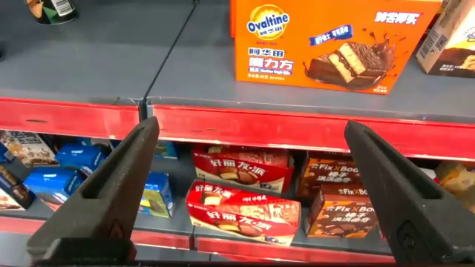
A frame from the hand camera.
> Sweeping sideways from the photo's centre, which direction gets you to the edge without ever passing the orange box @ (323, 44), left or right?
left
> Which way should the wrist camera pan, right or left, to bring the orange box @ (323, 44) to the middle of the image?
right
